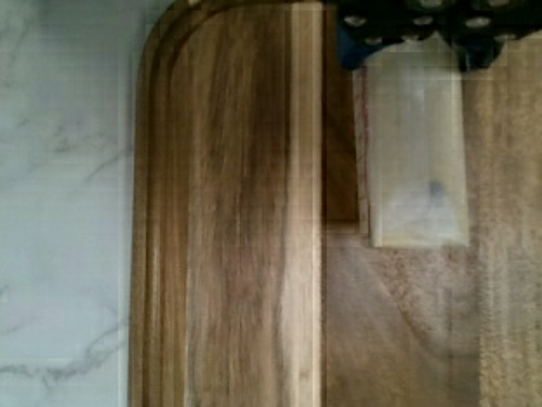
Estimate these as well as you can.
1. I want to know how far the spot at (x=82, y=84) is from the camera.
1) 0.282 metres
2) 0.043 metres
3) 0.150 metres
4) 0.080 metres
1)
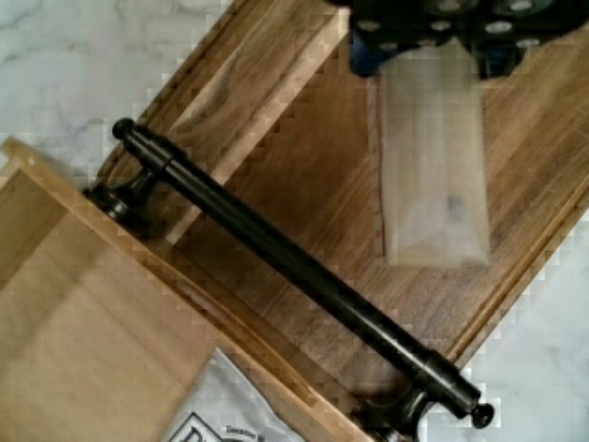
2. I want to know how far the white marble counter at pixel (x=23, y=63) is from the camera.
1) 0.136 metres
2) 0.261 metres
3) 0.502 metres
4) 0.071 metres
3)
